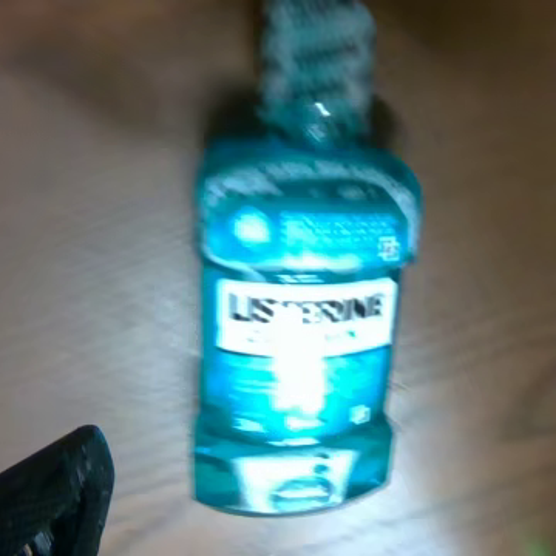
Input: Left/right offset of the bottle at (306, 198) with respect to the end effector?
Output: Left by 0.012 metres
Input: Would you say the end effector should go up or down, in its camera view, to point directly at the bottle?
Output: Up
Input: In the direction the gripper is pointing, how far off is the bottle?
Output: 0.070 metres
